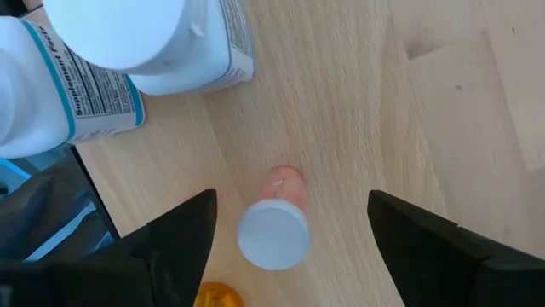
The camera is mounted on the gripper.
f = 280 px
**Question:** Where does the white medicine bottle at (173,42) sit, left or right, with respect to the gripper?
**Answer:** Left.

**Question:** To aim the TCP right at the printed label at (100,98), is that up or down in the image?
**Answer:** Up.

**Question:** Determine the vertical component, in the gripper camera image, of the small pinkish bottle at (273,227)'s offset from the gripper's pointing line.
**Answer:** Down 5mm.

